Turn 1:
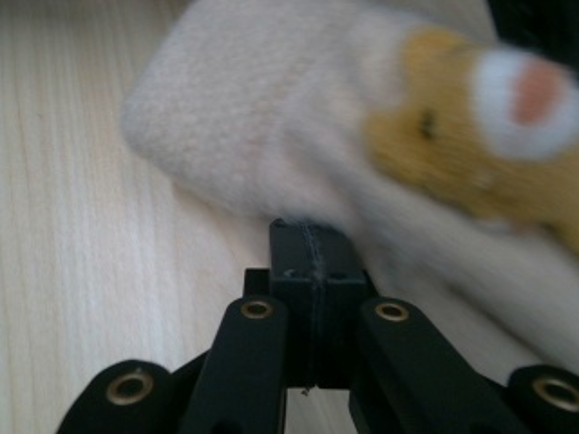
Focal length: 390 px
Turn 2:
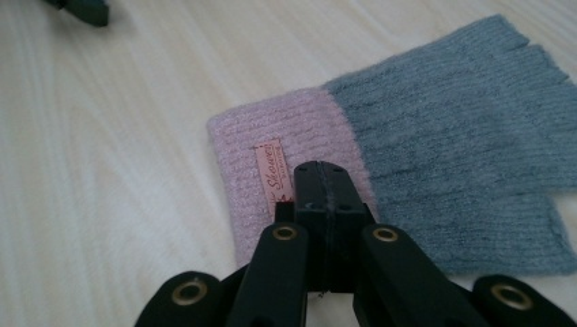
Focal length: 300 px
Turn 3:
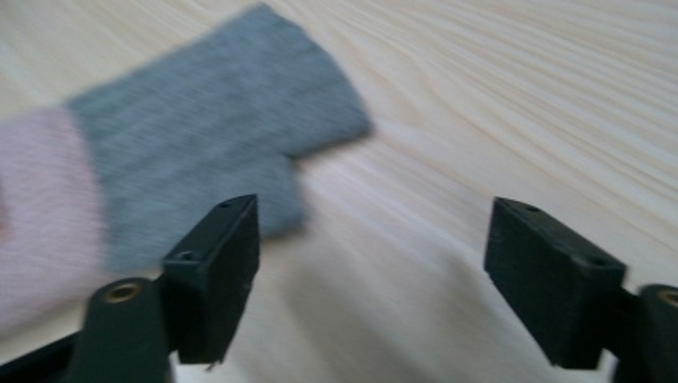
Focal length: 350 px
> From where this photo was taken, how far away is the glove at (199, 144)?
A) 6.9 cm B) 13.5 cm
B)
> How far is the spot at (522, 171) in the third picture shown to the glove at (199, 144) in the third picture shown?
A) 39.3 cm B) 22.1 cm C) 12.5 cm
C)
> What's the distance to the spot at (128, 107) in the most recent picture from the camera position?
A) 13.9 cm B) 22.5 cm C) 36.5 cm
A)
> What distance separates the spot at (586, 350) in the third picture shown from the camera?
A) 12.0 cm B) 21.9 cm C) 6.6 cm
C)
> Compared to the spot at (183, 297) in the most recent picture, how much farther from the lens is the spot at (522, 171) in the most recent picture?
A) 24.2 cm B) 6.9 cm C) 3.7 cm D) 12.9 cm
B)
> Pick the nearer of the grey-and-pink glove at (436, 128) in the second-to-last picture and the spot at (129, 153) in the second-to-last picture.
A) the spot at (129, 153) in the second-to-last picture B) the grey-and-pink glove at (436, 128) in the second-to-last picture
B)
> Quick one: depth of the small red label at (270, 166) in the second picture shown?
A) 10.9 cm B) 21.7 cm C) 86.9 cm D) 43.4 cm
A)
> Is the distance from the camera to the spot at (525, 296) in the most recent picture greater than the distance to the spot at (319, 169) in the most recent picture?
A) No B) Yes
A)
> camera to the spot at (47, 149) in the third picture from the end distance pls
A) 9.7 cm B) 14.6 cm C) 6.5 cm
B)
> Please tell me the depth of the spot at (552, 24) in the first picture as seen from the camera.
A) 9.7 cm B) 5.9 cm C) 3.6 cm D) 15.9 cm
A)
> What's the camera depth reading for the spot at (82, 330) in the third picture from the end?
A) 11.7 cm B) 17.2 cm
A)
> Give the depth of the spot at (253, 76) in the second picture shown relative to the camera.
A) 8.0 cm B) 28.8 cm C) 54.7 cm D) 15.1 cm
D)
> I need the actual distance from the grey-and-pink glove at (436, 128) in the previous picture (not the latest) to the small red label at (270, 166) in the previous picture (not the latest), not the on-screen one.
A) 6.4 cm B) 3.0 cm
A)
